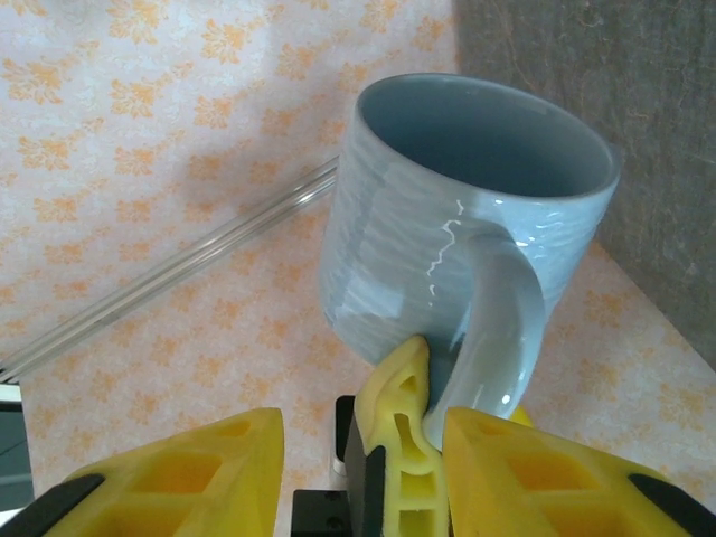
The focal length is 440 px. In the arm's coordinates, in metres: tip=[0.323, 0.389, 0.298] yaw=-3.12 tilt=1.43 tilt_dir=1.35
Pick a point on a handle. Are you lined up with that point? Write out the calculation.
Handle: pixel (498, 324)
Where the gripper would land if it went straight down: right of the picture
Error right in the picture: about -0.001 m
Error up in the picture: about -0.012 m
Picture right, in the arm's axes = (cos(yaw), sin(yaw)) = (cos(-3.12), sin(-3.12)) = (-1.000, -0.022)
Picture up, in the arm's axes = (-sin(yaw), cos(yaw)) = (0.022, -1.000)
Move = error right * picture right + error up * picture up = -0.001 * (-1.000, -0.022) + (-0.012) * (0.022, -1.000) = (0.001, 0.012) m
Goal = tip + move = (0.323, 0.389) + (0.001, 0.012) = (0.324, 0.401) m
Length of the move = sqrt(0.001^2 + 0.012^2) = 0.012 m
Lined up (within 0.02 m)? 0.012 < 0.02, so yes
